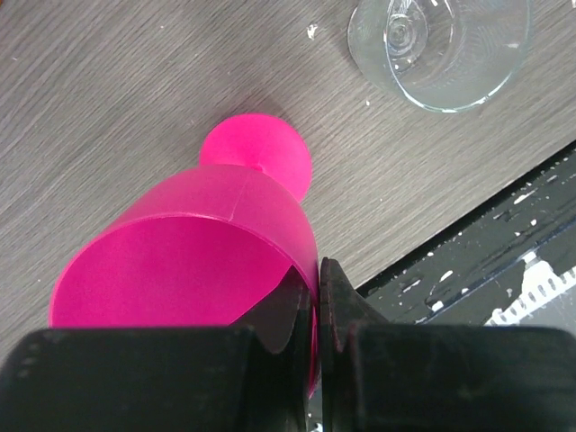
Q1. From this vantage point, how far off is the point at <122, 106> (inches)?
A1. That's 10.9 inches.

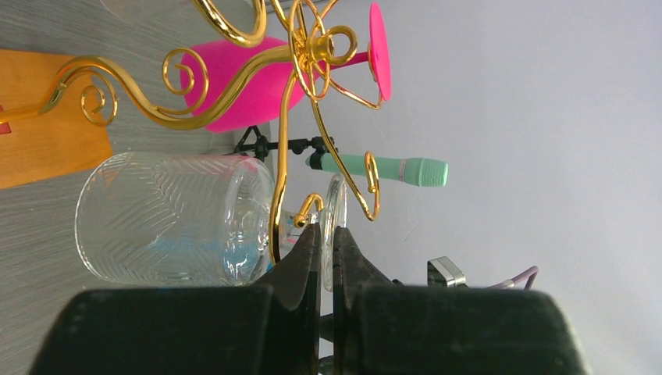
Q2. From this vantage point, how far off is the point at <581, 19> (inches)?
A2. That's 26.2 inches.

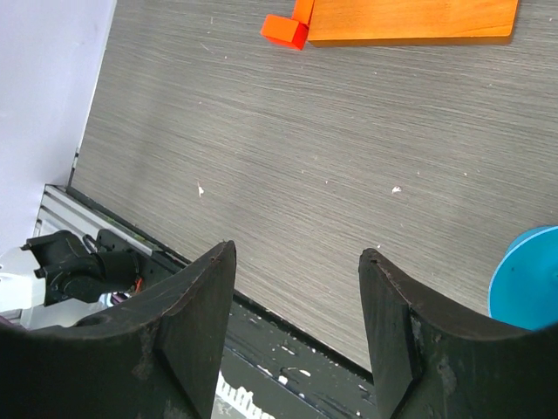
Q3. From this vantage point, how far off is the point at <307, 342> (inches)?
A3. That's 17.3 inches.

